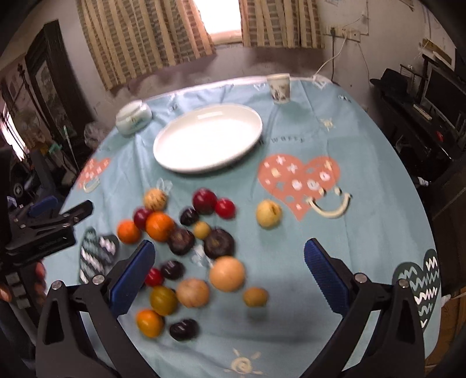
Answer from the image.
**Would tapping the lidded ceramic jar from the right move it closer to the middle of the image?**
no

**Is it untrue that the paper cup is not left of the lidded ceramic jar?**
no

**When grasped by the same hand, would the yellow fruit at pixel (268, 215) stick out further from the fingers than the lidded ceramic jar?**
no

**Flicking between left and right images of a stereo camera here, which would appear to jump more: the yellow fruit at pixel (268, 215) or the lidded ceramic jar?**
the yellow fruit

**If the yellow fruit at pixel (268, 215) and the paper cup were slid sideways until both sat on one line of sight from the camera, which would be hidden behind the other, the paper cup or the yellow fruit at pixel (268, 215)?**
the paper cup

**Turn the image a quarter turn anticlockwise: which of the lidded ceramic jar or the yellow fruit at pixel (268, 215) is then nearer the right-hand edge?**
the yellow fruit

